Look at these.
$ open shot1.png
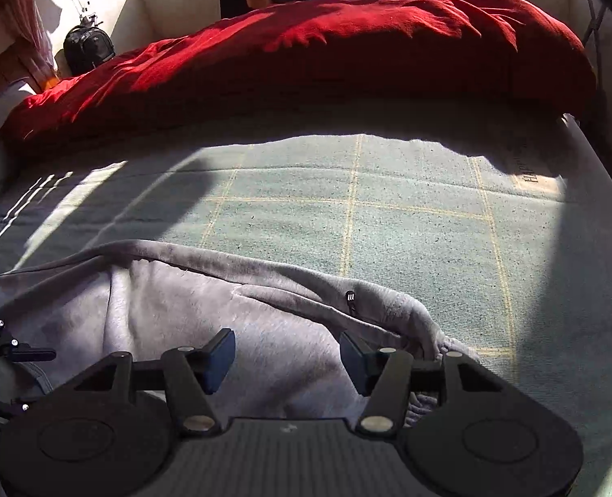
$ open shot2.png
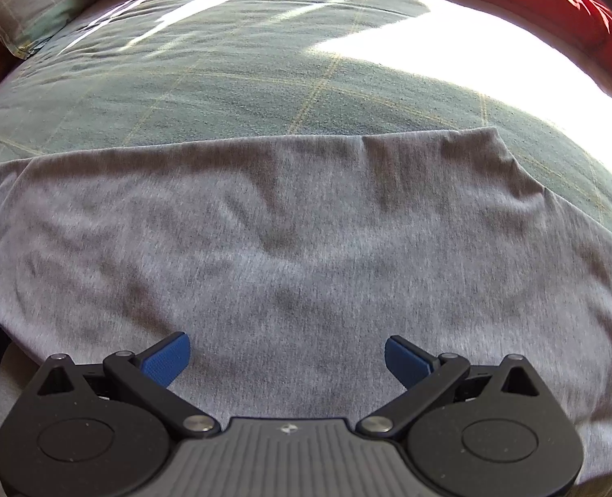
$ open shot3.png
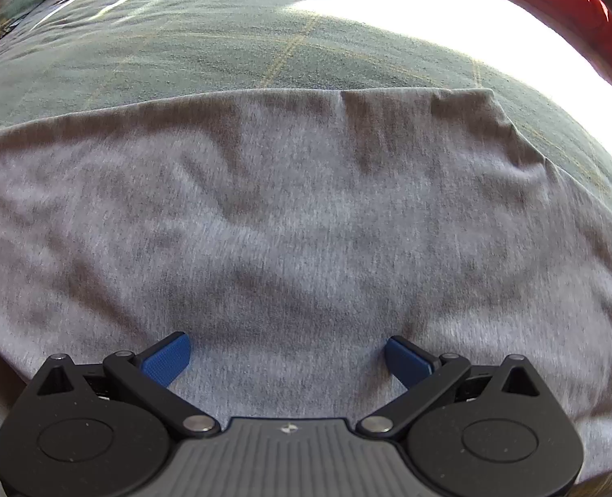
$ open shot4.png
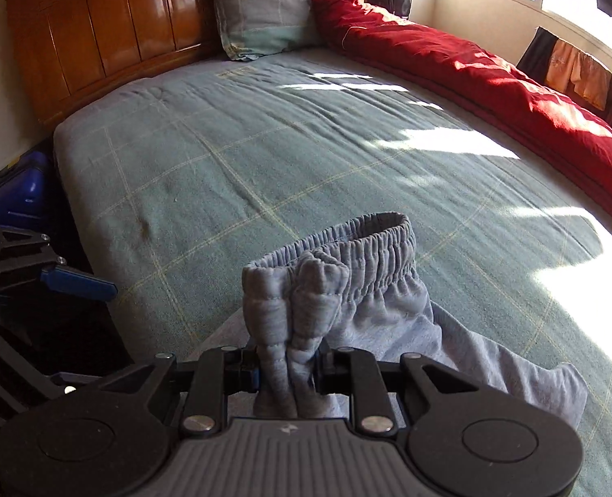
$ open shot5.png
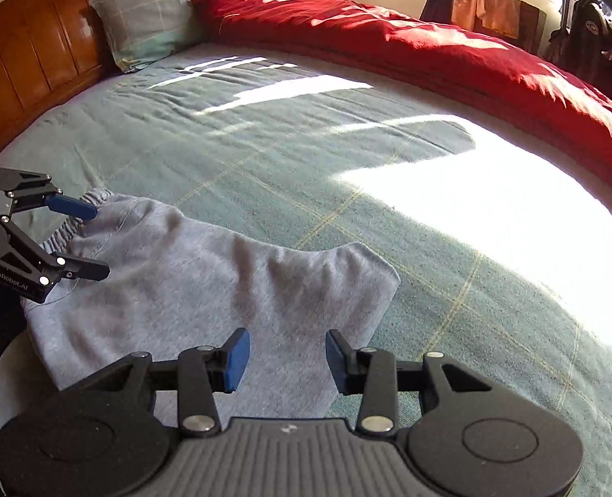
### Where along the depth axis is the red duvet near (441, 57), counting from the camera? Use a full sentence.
The camera sees the red duvet near (441, 57) at a depth of 21.6 in.

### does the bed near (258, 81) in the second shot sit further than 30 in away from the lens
no

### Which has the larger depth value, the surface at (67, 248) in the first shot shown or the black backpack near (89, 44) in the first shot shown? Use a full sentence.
Looking at the surface at (67, 248) in the first shot shown and the black backpack near (89, 44) in the first shot shown, the one further back is the black backpack near (89, 44) in the first shot shown.

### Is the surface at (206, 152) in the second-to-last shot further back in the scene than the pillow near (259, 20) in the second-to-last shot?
no

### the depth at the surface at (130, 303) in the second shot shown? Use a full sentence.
The scene depth at the surface at (130, 303) in the second shot shown is 7.1 in.

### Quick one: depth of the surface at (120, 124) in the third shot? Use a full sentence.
Relative to the camera, the surface at (120, 124) in the third shot sits at a depth of 7.0 in.

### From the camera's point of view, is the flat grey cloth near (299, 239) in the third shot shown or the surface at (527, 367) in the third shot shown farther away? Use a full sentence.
In terms of distance to the camera, between the surface at (527, 367) in the third shot shown and the flat grey cloth near (299, 239) in the third shot shown the larger belongs to the flat grey cloth near (299, 239) in the third shot shown.

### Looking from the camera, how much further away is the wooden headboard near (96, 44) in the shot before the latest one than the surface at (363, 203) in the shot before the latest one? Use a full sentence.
From the viewpoint, the wooden headboard near (96, 44) in the shot before the latest one is farther than the surface at (363, 203) in the shot before the latest one by approximately 8.0 in.

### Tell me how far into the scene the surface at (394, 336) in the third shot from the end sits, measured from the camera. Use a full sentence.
The picture puts the surface at (394, 336) in the third shot from the end at a depth of 5.3 in.

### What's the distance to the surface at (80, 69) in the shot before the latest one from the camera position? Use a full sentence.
The depth of the surface at (80, 69) in the shot before the latest one is 23.3 in.

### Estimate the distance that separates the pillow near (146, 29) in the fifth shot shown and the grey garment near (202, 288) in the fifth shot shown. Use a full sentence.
The Euclidean distance from the pillow near (146, 29) in the fifth shot shown to the grey garment near (202, 288) in the fifth shot shown measures 43.7 in.

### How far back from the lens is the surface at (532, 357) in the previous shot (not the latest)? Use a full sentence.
As far as I can tell, the surface at (532, 357) in the previous shot (not the latest) is 9.6 in from the camera.

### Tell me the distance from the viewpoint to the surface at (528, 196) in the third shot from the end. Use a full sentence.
Measured from the camera, the surface at (528, 196) in the third shot from the end is 6.4 in away.

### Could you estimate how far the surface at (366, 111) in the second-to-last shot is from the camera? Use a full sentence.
From the lens, the surface at (366, 111) in the second-to-last shot is about 22.5 in away.

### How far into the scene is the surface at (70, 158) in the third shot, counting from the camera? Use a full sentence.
The camera is separated from the surface at (70, 158) in the third shot by 6.8 in.

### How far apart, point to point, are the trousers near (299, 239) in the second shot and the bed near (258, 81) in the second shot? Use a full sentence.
The estimated distance from the bed near (258, 81) in the second shot to the trousers near (299, 239) in the second shot is 7.2 in.

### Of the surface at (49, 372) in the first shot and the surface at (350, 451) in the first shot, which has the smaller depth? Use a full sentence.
Looking at the surface at (49, 372) in the first shot and the surface at (350, 451) in the first shot, what sits nearer the lens is the surface at (350, 451) in the first shot.

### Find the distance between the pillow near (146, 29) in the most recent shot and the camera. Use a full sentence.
The z-distance from the camera to the pillow near (146, 29) in the most recent shot is 30.4 in.

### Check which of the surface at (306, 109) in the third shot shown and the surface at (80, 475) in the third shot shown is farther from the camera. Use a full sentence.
In terms of distance to the camera, between the surface at (306, 109) in the third shot shown and the surface at (80, 475) in the third shot shown the larger belongs to the surface at (306, 109) in the third shot shown.

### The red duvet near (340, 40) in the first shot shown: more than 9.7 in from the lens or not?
yes

